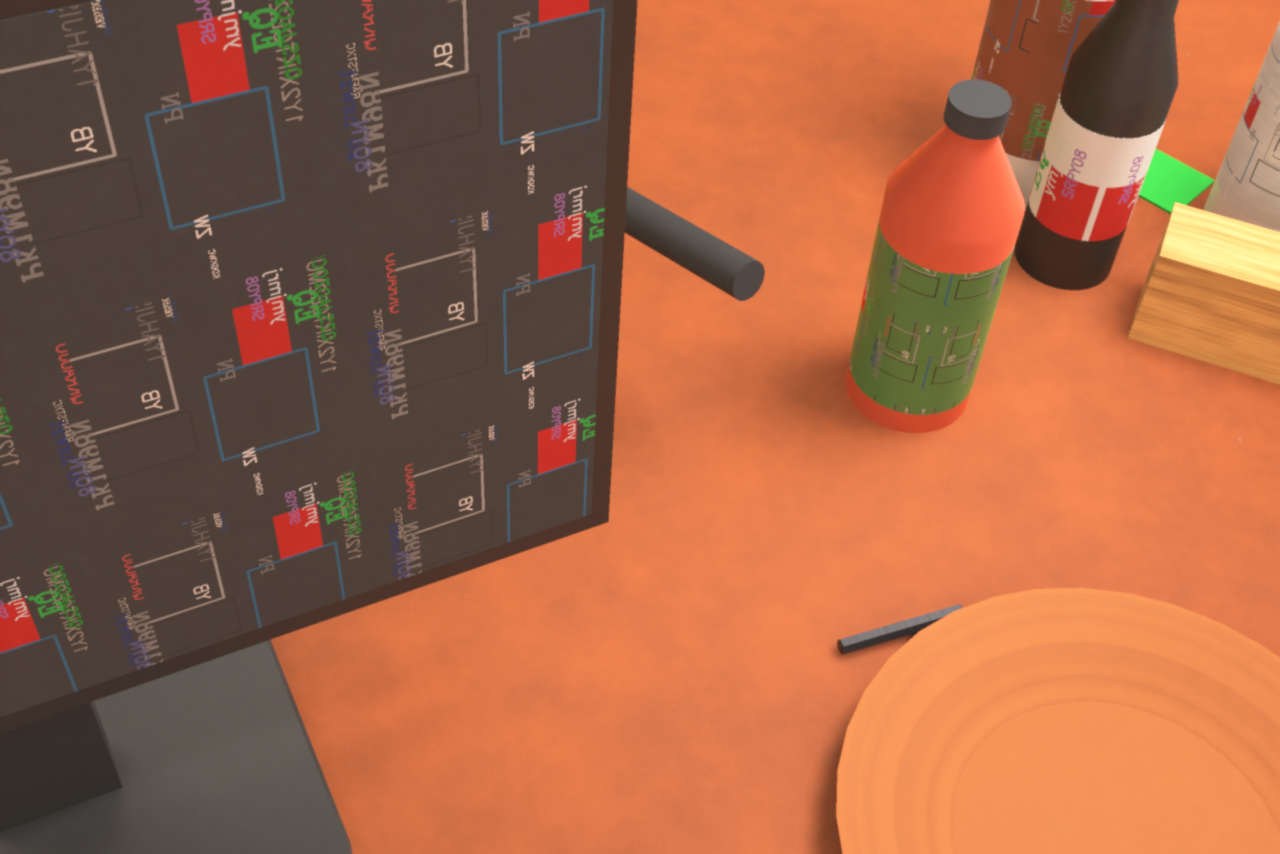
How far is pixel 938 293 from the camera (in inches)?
31.76

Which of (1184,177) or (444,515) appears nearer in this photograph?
(444,515)

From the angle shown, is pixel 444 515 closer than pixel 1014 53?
Yes

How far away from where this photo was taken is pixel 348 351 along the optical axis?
565 mm

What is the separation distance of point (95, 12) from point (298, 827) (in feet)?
1.283

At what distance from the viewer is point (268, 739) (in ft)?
2.383

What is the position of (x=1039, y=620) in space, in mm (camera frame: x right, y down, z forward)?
(196, 95, 784)

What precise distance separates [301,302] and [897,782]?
1.178 feet

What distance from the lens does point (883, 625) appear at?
0.797 metres

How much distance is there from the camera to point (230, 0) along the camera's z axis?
448mm

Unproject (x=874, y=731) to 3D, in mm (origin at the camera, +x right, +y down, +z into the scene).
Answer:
(108, 140, 736)

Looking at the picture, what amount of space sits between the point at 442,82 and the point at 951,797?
0.413 m

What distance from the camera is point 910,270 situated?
804 millimetres

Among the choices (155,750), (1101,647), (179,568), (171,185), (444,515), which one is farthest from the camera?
(1101,647)

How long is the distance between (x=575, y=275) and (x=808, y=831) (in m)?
0.289

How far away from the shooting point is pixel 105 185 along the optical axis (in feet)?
1.549

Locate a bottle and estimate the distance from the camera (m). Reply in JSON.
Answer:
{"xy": [937, 268], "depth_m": 0.795}

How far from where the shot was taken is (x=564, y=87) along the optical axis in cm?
52.4
